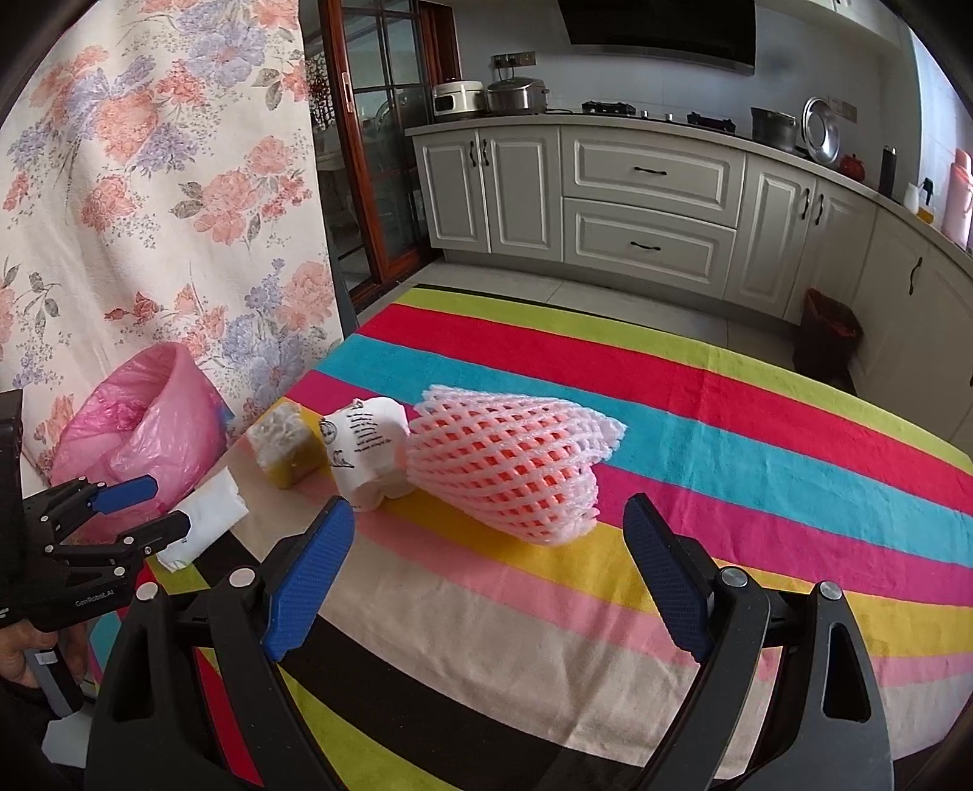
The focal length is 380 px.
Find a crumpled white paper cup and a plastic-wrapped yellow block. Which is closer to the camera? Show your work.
Crumpled white paper cup: pixel (364, 450), depth ≈ 21.1 cm
Plastic-wrapped yellow block: pixel (285, 450), depth ≈ 24.4 cm
Depths: 21.1 < 24.4
Closer: crumpled white paper cup
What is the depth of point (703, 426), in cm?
25.4
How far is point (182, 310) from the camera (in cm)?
36.6
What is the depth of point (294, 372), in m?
0.61
